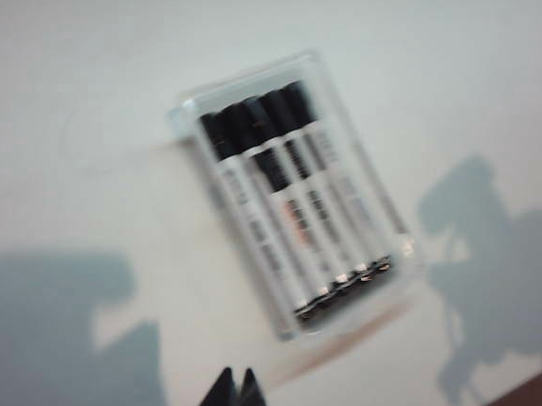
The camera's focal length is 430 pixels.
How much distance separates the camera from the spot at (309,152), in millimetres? Around 286 mm
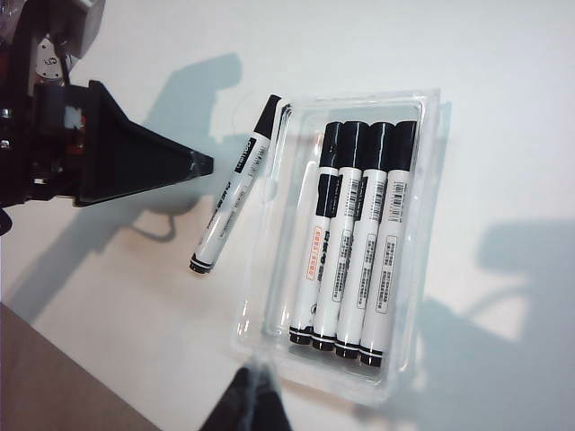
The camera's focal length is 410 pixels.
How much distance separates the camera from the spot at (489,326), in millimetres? Around 220 mm
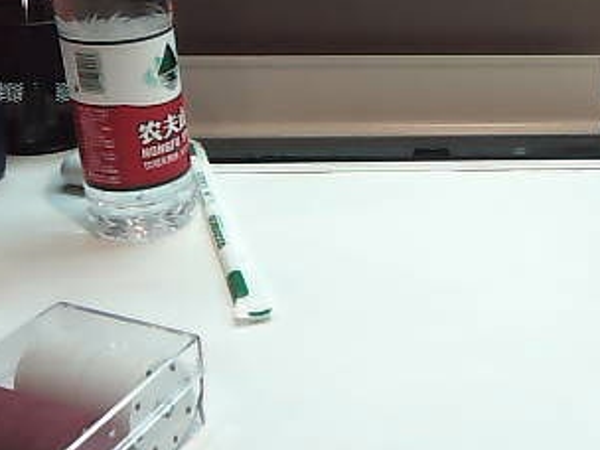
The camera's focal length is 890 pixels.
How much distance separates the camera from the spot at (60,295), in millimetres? Around 518 mm
